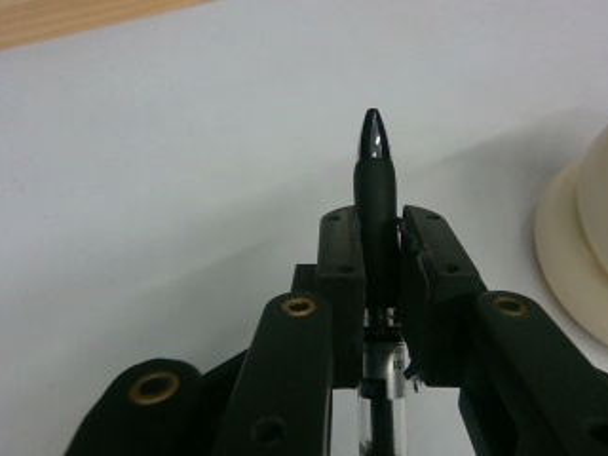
Depth of the surface at column 48, row 35 from the viewer? Roughly is fine. Reply in plain English.
Answer:
The surface at column 48, row 35 appears at a camera distance of 26 cm.
Need the farther of the surface at column 565, row 234 and the surface at column 371, row 223 from the camera. Reply in plain English.
Answer:
Measured from the camera, the farther of the surface at column 565, row 234 and the surface at column 371, row 223 is the surface at column 565, row 234.
Give me the depth of the black pen at column 375, row 179. Roughly is fine. Reply in plain English.
Answer:
The distance from the camera to the black pen at column 375, row 179 comes out to 9 cm.
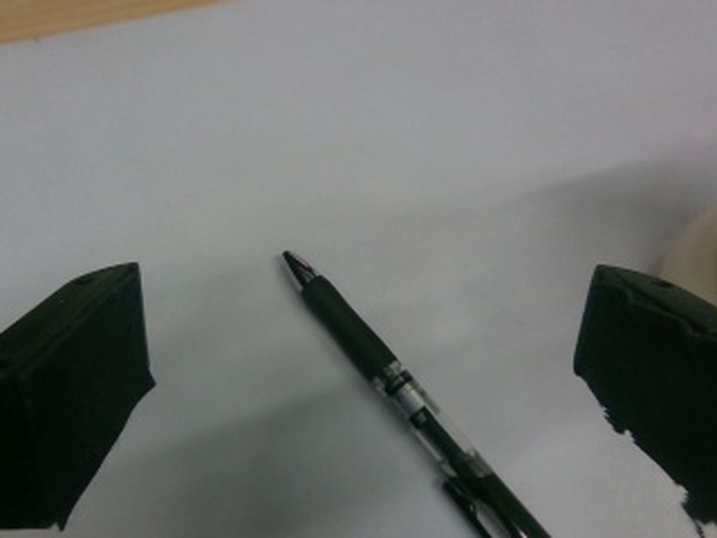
Depth of the black gel pen at column 388, row 375 from the viewer? Roughly is fine. Reply in plain English.
Answer:
The black gel pen at column 388, row 375 appears at a camera distance of 16 cm.
Need the farther of the surface at column 328, row 258 and the surface at column 175, row 375 from the camera. Reply in plain English.
Answer:
Measured from the camera, the farther of the surface at column 328, row 258 and the surface at column 175, row 375 is the surface at column 328, row 258.
Give me the depth of the surface at column 677, row 498. Roughly is fine. Reply in plain English.
Answer:
The distance from the camera to the surface at column 677, row 498 comes out to 16 cm.
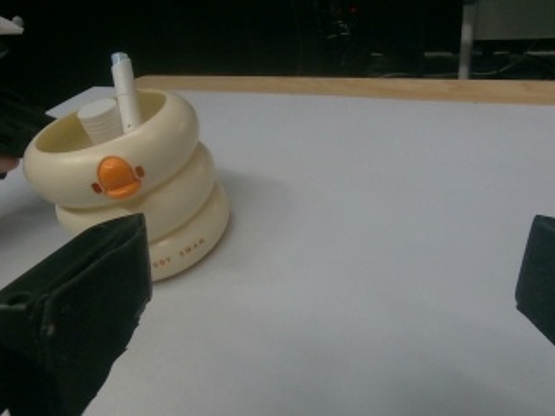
Depth of the white marker at column 125, row 91 from the viewer? Roughly is fine. Reply in plain English.
Answer:
The white marker at column 125, row 91 appears at a camera distance of 23 cm.
Need the farther of the surface at column 148, row 149 and the surface at column 325, row 89 from the camera. Reply in plain English.
Answer:
Measured from the camera, the farther of the surface at column 148, row 149 and the surface at column 325, row 89 is the surface at column 325, row 89.
Give me the depth of the cream ringed duck-face holder at column 130, row 179. Roughly is fine. Reply in plain English.
Answer:
The distance from the camera to the cream ringed duck-face holder at column 130, row 179 comes out to 20 cm.
